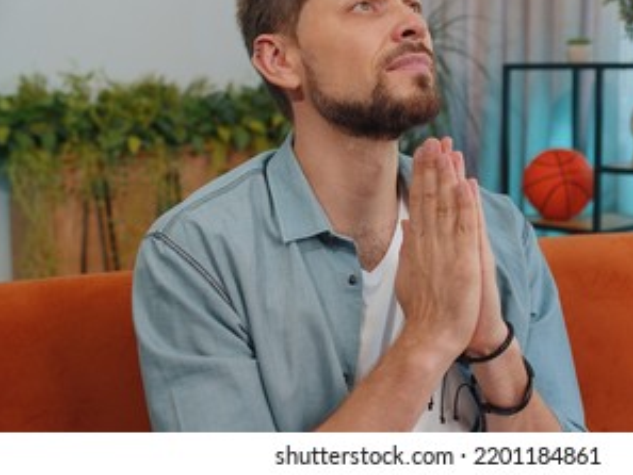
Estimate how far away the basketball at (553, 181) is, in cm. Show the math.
Edges: (557, 148), (557, 222)
Actual span ≈ 23.4 cm
Span in pixels = 222 - 148 = 74 px
Focal length ≈ 1090 px
Distance from the camera = focal length × actual span / span in pixels = 1090 × 23.4 / 74 = 344.7 cm
